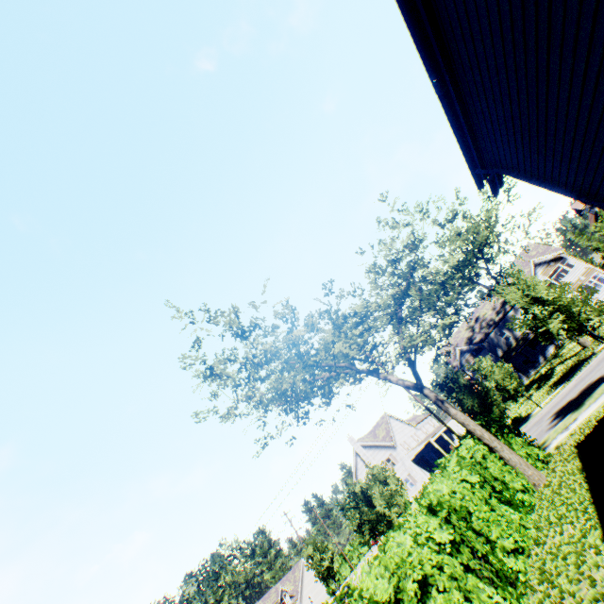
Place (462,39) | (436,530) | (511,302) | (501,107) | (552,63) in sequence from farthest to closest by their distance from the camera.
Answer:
(511,302) → (436,530) → (501,107) → (462,39) → (552,63)

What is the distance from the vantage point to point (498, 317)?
141 ft

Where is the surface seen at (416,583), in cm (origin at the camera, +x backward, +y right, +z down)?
(-529, 201, 493)

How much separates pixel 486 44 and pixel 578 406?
20.6 m

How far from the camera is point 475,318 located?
47656 millimetres

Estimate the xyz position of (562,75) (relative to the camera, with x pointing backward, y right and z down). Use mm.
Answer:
(-4590, 3966, -3435)

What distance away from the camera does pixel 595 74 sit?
13.9 feet

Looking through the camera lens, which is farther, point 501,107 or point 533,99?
point 501,107

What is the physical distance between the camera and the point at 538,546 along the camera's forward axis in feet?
24.5

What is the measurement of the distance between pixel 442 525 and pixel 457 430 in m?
52.3

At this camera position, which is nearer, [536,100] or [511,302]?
[536,100]

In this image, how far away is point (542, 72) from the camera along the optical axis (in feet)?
15.6

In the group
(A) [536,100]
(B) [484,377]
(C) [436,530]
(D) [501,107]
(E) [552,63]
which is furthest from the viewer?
(B) [484,377]

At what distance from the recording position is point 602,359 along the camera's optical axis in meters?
22.0

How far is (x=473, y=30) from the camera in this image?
15.6ft

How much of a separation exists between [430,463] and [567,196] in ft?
165

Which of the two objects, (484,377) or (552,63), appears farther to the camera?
(484,377)

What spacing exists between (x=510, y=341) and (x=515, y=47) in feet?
151

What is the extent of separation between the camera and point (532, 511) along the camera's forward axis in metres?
9.38

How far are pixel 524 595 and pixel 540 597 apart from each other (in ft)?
1.85

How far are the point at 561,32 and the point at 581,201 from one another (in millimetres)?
5582

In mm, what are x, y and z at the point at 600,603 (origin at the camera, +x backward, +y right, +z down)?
(-4691, 4640, 4684)

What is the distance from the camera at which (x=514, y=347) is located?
1603 inches
